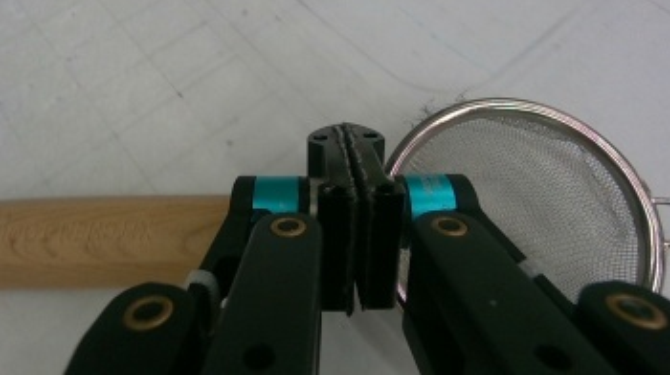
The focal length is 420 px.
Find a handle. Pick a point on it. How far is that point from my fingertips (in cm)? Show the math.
Where the fingertips would meet: at (330, 169), depth ≈ 11.2 cm
Handle: at (83, 242), depth ≈ 9.9 cm
Ahead = object depth - fingertip depth = 9.9 - 11.2 = -1.3 cm
Right of the fingertips ≈ -6.0 cm
Down from the fingertips ≈ 1.7 cm
Straight-line distance = √(ahead² + right² + down²) = √((-1.3)² + (-6.0)² + 1.7²) = 6.4 cm
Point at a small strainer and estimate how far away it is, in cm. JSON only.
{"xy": [567, 199], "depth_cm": 9.8}
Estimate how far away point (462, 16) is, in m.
0.151
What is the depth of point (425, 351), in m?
0.070
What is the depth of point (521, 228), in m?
0.098
